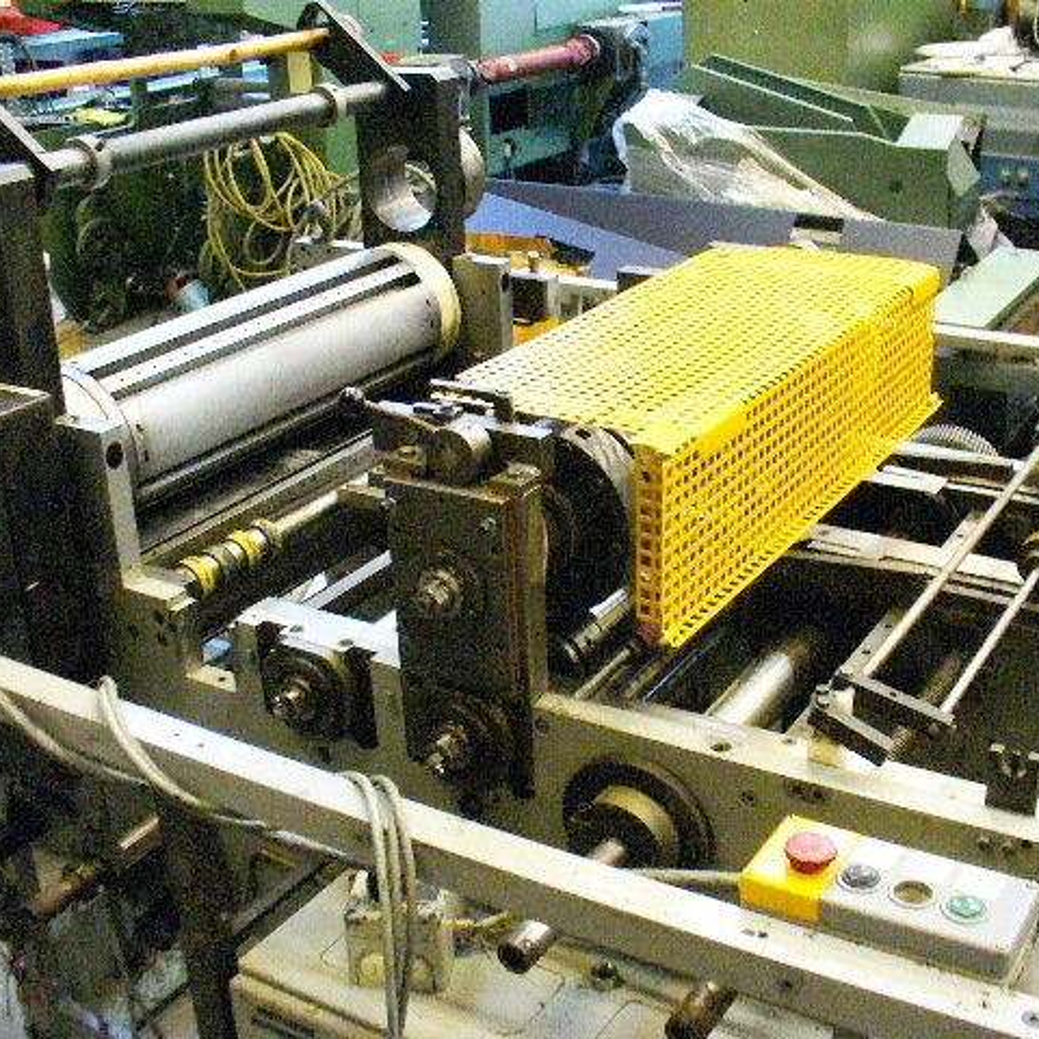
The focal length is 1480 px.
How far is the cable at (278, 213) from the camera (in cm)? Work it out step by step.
Endpoints: (201, 216), (360, 216)
Physical size: about 32.1 cm
Size in pixels = 360 - 201 = 159 px
Distance from the camera = focal length * physical size / size in pixels = 1480 * 32.1 / 159 = 298.8 cm
